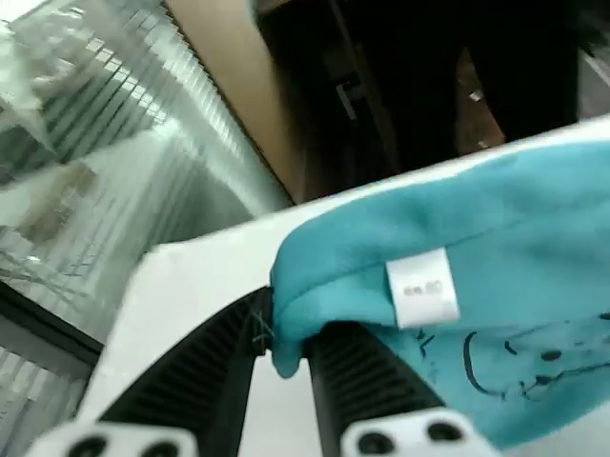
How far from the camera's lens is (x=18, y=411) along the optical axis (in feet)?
1.880

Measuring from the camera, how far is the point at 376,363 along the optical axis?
0.321 feet

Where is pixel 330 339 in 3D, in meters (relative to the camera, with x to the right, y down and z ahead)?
(0.007, 0.029, 0.111)

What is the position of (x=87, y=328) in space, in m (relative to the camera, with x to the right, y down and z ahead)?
(-0.361, 0.168, 0.721)

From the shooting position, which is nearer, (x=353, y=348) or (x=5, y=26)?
(x=353, y=348)

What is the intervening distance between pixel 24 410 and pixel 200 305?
0.282 metres

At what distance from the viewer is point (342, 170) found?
202.3 centimetres

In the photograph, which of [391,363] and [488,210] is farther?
[488,210]

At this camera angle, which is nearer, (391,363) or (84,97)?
(391,363)

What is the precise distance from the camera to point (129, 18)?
107.4cm

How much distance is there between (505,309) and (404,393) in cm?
5.1

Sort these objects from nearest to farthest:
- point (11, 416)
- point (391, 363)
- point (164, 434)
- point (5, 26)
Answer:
1. point (164, 434)
2. point (391, 363)
3. point (11, 416)
4. point (5, 26)

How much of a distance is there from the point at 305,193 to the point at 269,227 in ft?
4.143

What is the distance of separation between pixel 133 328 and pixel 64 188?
344 millimetres

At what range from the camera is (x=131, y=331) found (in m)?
0.604

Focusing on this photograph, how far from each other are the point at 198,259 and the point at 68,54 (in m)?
0.561

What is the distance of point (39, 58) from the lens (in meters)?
0.804

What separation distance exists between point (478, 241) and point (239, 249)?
50.7cm

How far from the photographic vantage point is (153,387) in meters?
0.087

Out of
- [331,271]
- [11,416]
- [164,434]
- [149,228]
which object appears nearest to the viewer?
[164,434]

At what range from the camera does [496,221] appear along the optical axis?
0.121m

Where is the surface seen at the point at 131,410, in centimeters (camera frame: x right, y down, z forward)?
(-3.2, 3.4, 8.1)

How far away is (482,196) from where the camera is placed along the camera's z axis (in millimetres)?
121
